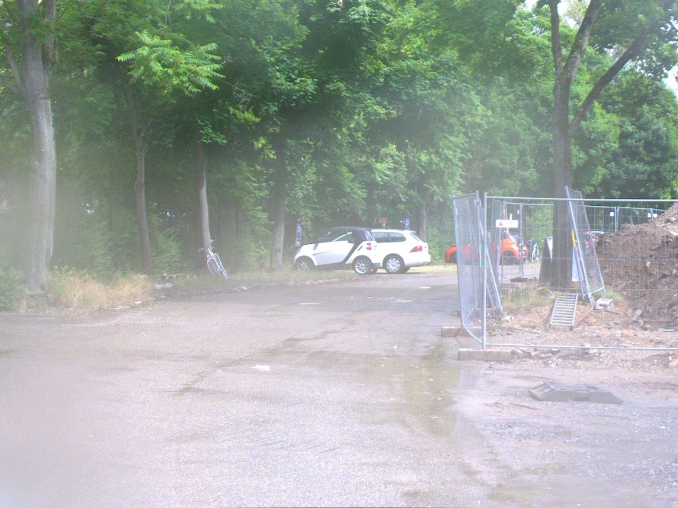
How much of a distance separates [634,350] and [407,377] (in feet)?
13.2

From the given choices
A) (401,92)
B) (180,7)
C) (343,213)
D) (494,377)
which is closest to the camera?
(494,377)

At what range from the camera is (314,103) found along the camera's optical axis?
34.3 m

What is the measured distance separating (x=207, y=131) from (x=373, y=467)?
2486 cm

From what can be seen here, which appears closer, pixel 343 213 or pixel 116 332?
pixel 116 332

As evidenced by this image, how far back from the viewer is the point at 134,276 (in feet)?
96.3

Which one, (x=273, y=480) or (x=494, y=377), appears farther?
(x=494, y=377)

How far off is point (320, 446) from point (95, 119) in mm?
15911

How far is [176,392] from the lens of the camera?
1463 cm

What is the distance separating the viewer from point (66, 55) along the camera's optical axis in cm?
2480

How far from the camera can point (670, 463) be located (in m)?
10.8

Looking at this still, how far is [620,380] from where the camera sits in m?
16.1

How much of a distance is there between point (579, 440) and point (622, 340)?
836 centimetres

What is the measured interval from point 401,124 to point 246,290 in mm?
8609

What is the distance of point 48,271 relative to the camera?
2429 cm

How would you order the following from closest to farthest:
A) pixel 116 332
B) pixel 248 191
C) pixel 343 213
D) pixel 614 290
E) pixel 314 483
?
pixel 314 483 < pixel 116 332 < pixel 614 290 < pixel 248 191 < pixel 343 213

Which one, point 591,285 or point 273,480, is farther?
point 591,285

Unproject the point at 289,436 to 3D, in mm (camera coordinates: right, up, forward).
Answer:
(-394, -1450, 11599)

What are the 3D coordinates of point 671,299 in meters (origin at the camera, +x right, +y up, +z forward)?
(6.11, -0.84, 26.69)

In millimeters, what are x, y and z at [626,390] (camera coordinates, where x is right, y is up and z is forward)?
(2981, -1410, 15064)

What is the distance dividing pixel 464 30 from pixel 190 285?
9.28 meters

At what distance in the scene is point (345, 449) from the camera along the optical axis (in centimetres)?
1123

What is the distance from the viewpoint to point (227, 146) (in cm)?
3590
